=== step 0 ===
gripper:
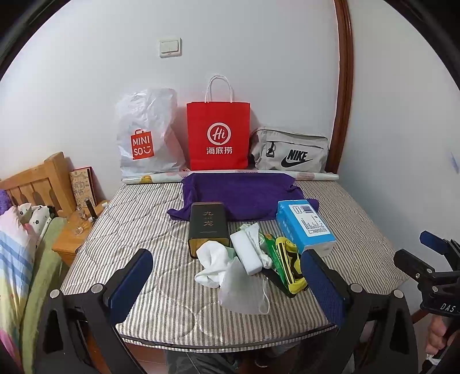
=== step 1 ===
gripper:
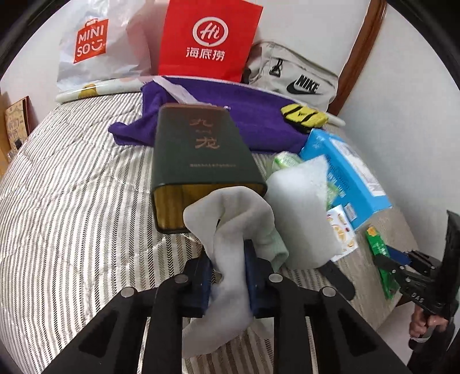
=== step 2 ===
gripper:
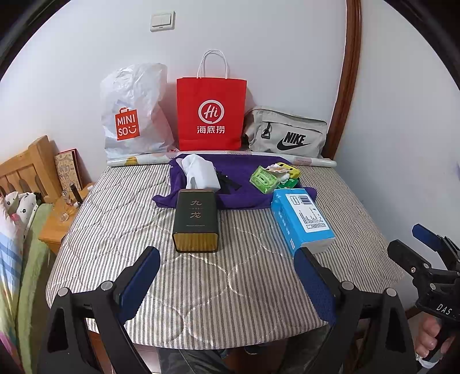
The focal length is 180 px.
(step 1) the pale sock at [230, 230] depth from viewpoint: 0.104 meters
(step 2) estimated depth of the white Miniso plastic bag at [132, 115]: 0.440 meters
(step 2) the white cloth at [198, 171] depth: 0.415 meters
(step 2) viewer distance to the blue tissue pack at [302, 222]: 0.327 meters
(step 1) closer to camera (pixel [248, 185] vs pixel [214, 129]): Pixel [248, 185]
